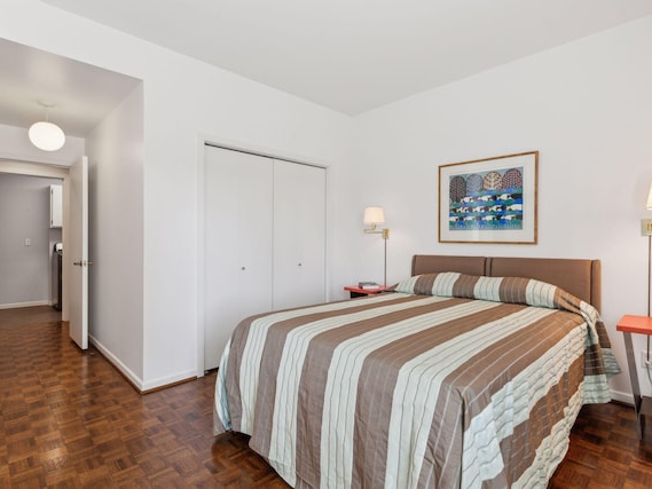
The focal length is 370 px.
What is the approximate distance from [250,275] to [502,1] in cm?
286

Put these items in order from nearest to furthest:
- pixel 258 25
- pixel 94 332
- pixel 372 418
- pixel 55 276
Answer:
pixel 372 418 < pixel 258 25 < pixel 94 332 < pixel 55 276

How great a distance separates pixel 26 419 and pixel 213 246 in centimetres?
166

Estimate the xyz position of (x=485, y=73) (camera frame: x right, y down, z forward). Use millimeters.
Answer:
(1413, -1512, 3222)

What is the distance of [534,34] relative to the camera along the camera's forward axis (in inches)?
104

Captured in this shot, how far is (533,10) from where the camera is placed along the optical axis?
2.36 m

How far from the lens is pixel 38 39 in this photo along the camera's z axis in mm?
2327

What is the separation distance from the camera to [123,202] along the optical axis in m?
3.14

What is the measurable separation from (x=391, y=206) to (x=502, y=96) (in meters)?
1.46

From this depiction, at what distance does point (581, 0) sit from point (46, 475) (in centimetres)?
396

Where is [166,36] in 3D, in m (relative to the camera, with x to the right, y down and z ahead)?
(-1.16, -1.53, 2.70)

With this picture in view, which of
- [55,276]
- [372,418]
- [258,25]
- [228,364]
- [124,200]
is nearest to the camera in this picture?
[372,418]

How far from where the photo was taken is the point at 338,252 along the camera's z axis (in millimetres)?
4291

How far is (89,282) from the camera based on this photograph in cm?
400

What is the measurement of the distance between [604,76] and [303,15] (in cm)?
218

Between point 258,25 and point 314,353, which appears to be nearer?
point 314,353

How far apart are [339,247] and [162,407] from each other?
8.01ft

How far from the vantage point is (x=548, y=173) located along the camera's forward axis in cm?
286

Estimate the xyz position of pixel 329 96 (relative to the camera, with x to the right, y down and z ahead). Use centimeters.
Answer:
(4, -154, 382)

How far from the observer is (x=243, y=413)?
1.97m

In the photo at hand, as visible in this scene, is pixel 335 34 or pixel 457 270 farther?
pixel 457 270

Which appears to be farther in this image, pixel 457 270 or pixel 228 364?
pixel 457 270

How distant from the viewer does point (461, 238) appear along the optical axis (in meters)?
3.37
